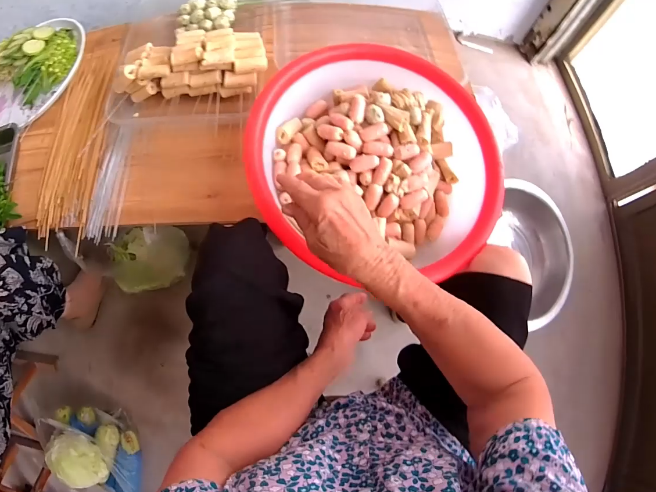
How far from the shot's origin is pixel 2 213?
43.7 centimetres

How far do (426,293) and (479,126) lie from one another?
0.30 meters

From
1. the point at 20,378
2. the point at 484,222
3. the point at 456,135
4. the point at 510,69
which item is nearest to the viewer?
the point at 484,222

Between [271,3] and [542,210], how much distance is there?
81.3cm

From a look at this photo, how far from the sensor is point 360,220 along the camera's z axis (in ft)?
1.11

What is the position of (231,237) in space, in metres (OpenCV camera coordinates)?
(-0.106, -0.009, 0.383)

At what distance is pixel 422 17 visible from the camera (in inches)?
26.11

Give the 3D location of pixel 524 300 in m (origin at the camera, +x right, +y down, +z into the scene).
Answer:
(0.255, 0.069, 0.404)

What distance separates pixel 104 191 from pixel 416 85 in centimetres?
57.7

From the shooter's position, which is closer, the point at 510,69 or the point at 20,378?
the point at 20,378

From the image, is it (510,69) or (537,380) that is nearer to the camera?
(537,380)

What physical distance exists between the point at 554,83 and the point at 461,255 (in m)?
1.15

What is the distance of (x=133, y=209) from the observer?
0.53 metres

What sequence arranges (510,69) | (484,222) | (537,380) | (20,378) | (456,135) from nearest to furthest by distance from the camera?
(537,380) → (484,222) → (456,135) → (20,378) → (510,69)

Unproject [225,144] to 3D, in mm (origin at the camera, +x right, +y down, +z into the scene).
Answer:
(-171, -174, 573)

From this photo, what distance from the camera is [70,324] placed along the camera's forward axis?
2.471ft

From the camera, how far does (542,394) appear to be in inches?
10.52

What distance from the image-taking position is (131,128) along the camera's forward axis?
0.56 meters

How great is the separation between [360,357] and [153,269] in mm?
545

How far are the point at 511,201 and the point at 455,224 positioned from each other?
0.40 metres

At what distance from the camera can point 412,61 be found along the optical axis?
0.46 meters

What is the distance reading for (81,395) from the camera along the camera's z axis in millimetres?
716
